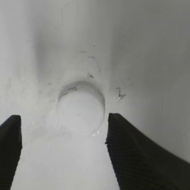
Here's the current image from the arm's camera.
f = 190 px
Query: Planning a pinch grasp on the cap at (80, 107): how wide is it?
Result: Approximately 38 millimeters.
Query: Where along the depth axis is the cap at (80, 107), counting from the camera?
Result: Approximately 152 millimeters.
